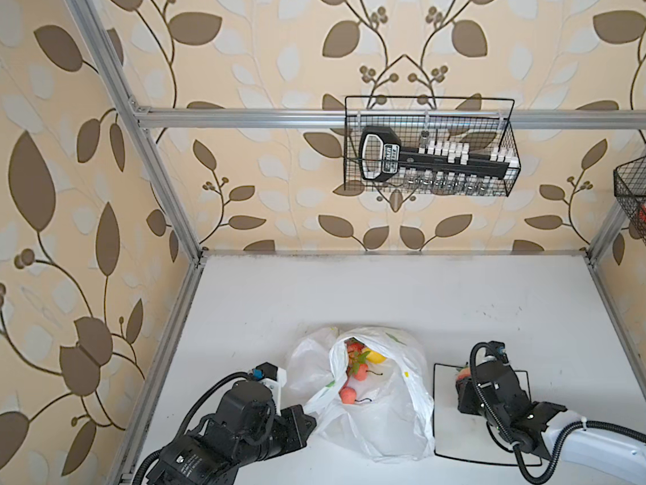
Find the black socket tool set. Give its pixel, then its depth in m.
(431, 164), 0.859 m
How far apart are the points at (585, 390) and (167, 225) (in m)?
1.136
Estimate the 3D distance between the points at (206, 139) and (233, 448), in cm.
75.8
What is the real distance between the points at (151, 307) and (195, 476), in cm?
64.5
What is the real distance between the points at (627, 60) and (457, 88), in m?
0.340
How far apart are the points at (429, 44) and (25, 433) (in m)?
1.000
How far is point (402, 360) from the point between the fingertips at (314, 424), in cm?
19.3
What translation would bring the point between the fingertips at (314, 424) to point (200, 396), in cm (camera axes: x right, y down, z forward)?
-18.3, -6.1, -5.0
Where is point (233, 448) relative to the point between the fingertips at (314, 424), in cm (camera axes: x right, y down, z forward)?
-7.9, -3.1, -20.3
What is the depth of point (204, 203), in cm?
114.6
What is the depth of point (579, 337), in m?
1.051
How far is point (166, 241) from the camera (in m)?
1.136
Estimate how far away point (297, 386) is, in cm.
82.8
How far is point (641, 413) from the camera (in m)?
0.930
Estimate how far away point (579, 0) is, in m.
0.778
